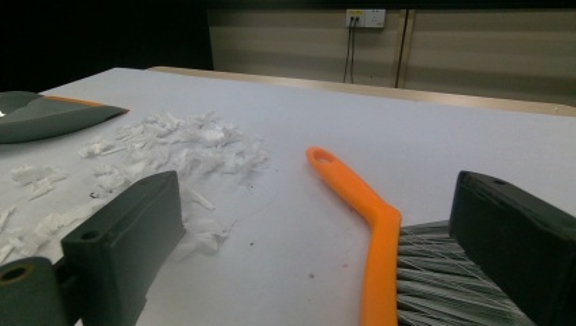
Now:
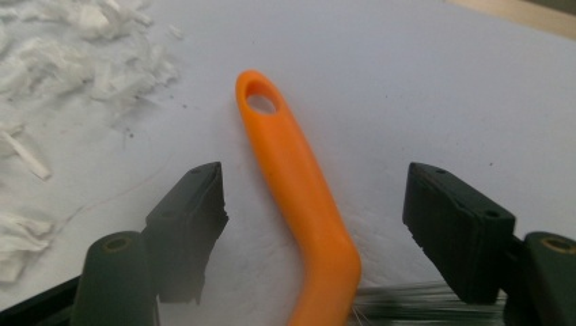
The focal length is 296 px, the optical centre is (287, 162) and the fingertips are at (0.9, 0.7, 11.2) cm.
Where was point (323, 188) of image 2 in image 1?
[371, 191]
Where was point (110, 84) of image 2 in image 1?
[235, 163]
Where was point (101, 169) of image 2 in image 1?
[240, 203]
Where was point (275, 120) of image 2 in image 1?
[333, 165]
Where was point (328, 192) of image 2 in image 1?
[374, 193]
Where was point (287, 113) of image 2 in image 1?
[339, 161]
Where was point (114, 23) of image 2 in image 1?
[225, 136]
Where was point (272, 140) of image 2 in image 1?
[335, 175]
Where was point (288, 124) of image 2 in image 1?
[341, 167]
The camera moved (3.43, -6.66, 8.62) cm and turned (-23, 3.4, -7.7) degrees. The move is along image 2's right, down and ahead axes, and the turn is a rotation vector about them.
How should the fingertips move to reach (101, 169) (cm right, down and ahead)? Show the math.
Same point in image 1: (240, 203)
Lens distortion: small
Corrected for the turn = (240, 203) rotated by (23, -3.4, 7.7) degrees = (223, 74)
Disparity in x = 223 - 101 = 122 px
Pixels from centre = 223 - 287 = -64 px
Depth = (focal length * move right - pixels from centre * move ahead) / disparity = (296 * 3.43 - (-64) * 8.62) / 122 = (1015.28 - (-551.68)) / 122 = 1566.96 / 122 = 12.8 cm
Right of the camera = (x - centre x) * depth / focal length = (101 - 287) * 12.8 / 296 = -8.0 cm
Down from the camera = (y - centre y) * depth / focal length = (169 - 162) * 12.8 / 296 = 0.3 cm
Offset = (right, down, depth) - fingertips = (-8.0, 0.3, 12.8) - (0.9, 0.7, 11.2) = (-8.9, -0.4, 1.6) cm
If I closed now, would that point be between the fingertips? no
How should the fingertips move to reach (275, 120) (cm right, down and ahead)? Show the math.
Same point in image 1: (333, 165)
Lens distortion: small
Corrected for the turn = (333, 165) rotated by (23, -3.4, 7.7) degrees = (325, 46)
Disparity in y = 46 - 120 = -74 px
Pixels from centre = 46 - 162 = -116 px
Depth = (focal length * move down - pixels from centre * move ahead) / disparity = (296 * (-6.66) - (-116) * 8.62) / (-74) = (-1971.36 - (-999.92)) / (-74) = -971.44 / (-74) = 13.1 cm
Right of the camera = (x - centre x) * depth / focal length = (275 - 287) * 13.1 / 296 = -0.5 cm
Down from the camera = (y - centre y) * depth / focal length = (120 - 162) * 13.1 / 296 = -1.9 cm
Offset = (right, down, depth) - fingertips = (-0.5, -1.9, 13.1) - (0.9, 0.7, 11.2) = (-1.4, -2.6, 1.9) cm
If I closed now, would that point be between the fingertips? no
